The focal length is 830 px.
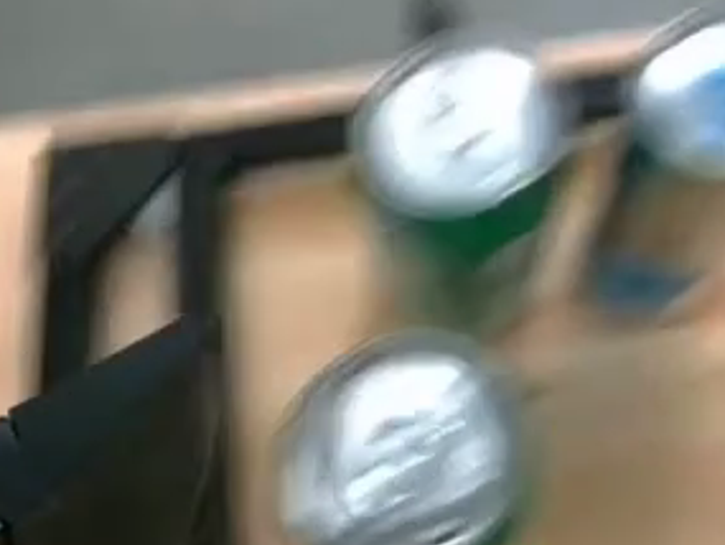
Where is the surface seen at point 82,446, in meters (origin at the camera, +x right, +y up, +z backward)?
(-0.024, -0.015, -0.073)

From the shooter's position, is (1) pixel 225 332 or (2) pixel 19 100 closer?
(1) pixel 225 332

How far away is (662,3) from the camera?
1.355 m

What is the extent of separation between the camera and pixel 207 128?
35.9cm

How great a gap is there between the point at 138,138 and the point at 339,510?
0.708 ft

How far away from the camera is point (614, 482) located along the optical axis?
0.299m

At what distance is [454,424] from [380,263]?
0.503ft

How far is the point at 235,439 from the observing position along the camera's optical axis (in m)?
0.319

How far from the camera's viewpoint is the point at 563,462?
0.304m

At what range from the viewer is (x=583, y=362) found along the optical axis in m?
0.316

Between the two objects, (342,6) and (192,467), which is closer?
(192,467)

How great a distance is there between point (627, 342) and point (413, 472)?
0.160 meters

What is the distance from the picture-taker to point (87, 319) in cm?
33.3

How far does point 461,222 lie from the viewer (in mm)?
219

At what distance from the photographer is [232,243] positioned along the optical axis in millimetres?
350

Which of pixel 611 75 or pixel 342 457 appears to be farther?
pixel 611 75

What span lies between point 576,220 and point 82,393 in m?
0.284

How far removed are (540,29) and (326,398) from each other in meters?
1.287

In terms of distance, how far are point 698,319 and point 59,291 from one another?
251mm

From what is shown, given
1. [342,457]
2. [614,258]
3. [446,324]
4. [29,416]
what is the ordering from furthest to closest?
[446,324], [614,258], [342,457], [29,416]

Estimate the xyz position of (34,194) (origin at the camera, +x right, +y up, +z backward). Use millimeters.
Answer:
(-137, 33, -349)

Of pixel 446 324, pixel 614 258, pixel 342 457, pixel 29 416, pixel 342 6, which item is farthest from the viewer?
pixel 342 6

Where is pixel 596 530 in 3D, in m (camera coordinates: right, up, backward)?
(0.083, -0.090, -0.294)
